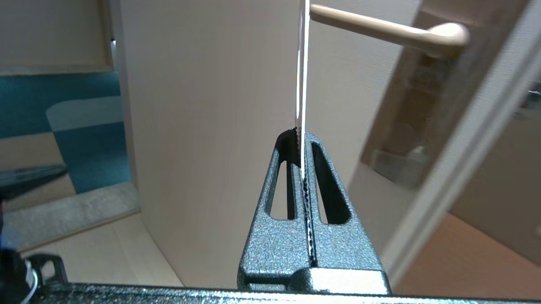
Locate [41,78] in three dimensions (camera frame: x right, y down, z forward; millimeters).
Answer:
(-1850, -591, 2161)

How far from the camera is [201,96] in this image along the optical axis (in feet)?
1.941

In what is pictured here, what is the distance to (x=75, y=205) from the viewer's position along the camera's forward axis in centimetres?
119.2

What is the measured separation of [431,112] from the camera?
0.262 metres

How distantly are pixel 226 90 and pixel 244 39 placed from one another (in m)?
0.107

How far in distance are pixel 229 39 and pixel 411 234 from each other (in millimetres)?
414

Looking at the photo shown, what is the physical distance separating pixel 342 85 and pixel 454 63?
0.125 m

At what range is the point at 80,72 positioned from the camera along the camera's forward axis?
237.3cm

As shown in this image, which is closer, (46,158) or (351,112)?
(351,112)

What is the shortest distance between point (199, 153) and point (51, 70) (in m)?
2.477

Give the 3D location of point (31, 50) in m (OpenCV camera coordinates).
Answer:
(-1.948, -0.827, 2.179)

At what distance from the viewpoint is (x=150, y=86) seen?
30.72 inches

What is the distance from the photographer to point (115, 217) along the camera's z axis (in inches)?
46.71

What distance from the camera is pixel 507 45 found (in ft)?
0.717

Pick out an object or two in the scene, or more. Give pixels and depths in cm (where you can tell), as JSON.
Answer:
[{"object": "handle", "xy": [381, 28], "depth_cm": 22.1}, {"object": "sign", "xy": [302, 63]}]

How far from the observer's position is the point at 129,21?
30.42 inches

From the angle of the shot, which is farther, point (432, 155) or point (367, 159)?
point (367, 159)

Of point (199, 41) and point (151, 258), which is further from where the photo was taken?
point (151, 258)
